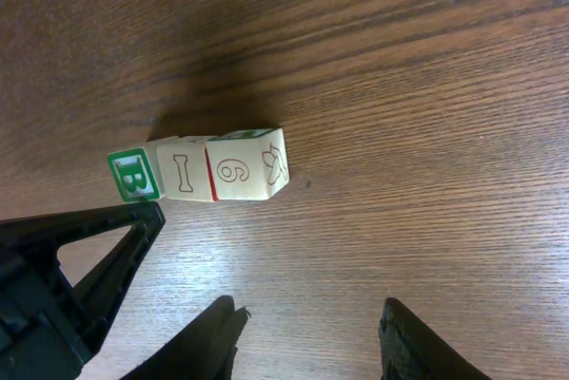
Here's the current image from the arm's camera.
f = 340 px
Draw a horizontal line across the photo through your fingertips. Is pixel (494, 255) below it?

no

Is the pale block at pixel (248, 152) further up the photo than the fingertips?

yes

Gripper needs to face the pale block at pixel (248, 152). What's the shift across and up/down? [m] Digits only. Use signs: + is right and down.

[-0.028, -0.020]

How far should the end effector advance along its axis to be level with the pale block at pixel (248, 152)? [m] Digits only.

0.080

